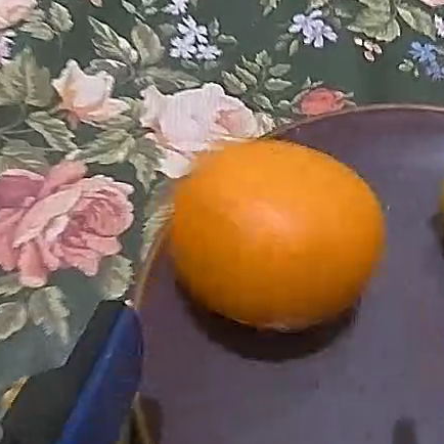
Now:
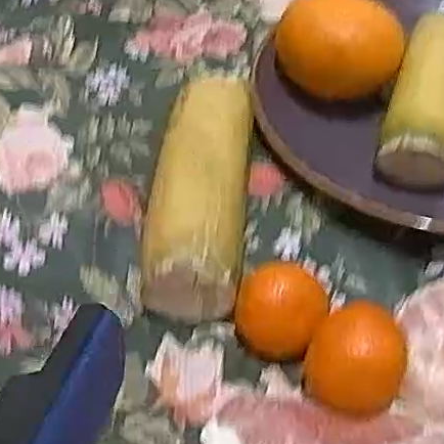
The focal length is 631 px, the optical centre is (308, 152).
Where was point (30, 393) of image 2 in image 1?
on the gripper
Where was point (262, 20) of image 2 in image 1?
[161, 178]
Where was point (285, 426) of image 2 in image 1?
out of view
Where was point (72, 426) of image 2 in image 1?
on the gripper
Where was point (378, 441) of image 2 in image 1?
out of view
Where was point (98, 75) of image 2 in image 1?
out of view
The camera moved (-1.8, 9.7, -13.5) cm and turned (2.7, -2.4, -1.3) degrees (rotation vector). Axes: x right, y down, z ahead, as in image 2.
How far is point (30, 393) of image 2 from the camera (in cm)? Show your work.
In image 1: it moves with the camera, so can't triangulate
Estimated depth ≈ 8.4 cm
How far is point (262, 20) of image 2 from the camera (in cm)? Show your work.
In image 1: (161, 178)
Lens distortion: small
With the camera's turn undone = (161, 178) rotated by (-2.7, 2.4, 1.3) degrees = (187, 204)
Shift in y = 204 − 20 = 184 px
Pixels from centre = 204 − 152 = 52 px
Depth = (focal length × move down − pixels from centre × move ahead) ÷ shift = (631 × 9.7 − 52 × (-13.5)) ÷ 184 = (6120.7 − (-702)) ÷ 184 = 6822.7 ÷ 184 = 37.1 cm
